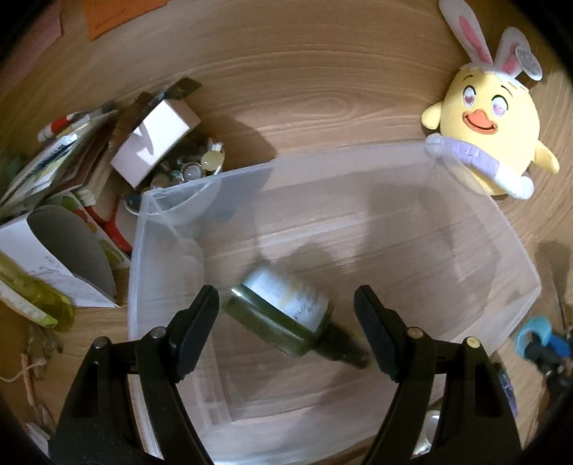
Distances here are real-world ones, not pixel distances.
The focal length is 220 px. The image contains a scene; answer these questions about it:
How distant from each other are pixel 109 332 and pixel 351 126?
1.186 feet

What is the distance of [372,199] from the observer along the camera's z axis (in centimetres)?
19.8

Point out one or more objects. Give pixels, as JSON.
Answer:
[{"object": "clear plastic bin", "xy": [516, 250]}]

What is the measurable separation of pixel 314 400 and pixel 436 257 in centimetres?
16.5

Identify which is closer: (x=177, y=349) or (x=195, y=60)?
(x=177, y=349)

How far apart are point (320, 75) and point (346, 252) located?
0.188 metres

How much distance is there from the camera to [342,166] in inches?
6.09

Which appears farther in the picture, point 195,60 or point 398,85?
point 398,85

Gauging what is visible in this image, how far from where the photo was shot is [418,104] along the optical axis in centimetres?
23.5

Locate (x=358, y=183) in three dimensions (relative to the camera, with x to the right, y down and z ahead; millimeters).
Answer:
(60, -41, 174)

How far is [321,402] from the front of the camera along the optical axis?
4.60 inches

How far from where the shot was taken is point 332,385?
12.4 centimetres

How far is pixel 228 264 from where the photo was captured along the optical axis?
18.3cm

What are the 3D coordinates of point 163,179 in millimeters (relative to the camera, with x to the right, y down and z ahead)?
(-101, -44, 158)

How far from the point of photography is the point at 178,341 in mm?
67

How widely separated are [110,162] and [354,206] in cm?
22.3

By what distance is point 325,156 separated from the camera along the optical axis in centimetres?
14.3
